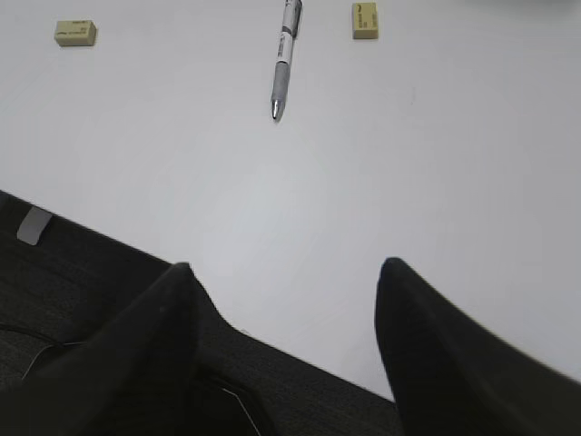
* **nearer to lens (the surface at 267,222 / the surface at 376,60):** surface at 267,222
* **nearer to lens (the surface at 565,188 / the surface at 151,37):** surface at 565,188
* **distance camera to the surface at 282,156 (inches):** 14
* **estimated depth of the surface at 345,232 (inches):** 13
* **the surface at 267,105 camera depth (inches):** 15
